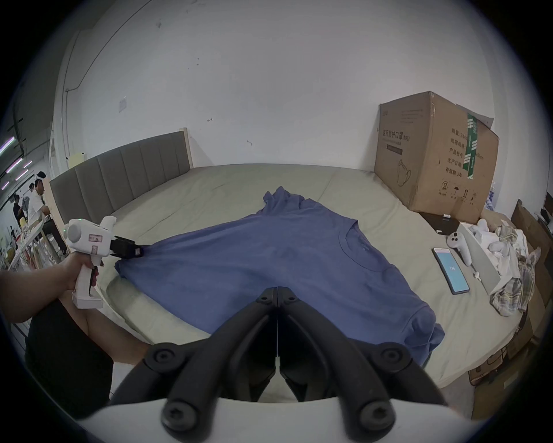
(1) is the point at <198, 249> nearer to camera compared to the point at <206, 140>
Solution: Yes.
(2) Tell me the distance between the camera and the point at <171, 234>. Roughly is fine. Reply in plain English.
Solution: The distance between the lens and the point at <171, 234> is 438 millimetres.
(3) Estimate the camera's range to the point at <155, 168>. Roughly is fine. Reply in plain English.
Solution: The z-distance from the camera to the point at <155, 168> is 918 millimetres.
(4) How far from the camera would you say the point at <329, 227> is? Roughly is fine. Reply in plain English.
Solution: Relative to the camera, the point at <329, 227> sits at a depth of 430 millimetres.
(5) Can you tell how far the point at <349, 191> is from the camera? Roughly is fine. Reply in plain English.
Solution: The camera sees the point at <349, 191> at a depth of 677 millimetres.
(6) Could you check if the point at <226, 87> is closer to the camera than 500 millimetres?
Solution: No.
